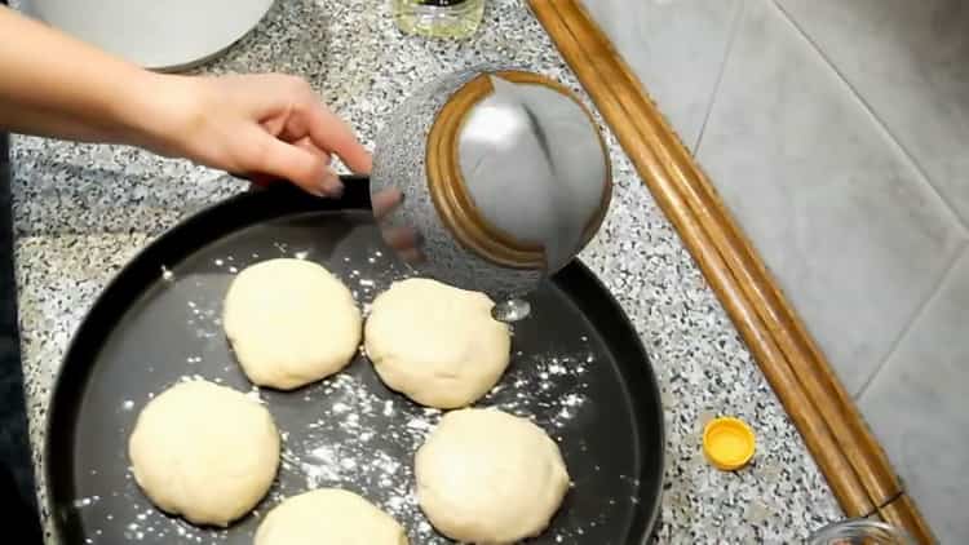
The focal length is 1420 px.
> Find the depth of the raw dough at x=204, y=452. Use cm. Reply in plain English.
The range from the camera to the raw dough at x=204, y=452 is 88.7 cm.
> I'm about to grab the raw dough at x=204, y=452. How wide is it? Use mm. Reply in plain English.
A grasp on the raw dough at x=204, y=452 requires a jaw opening of about 92 mm.
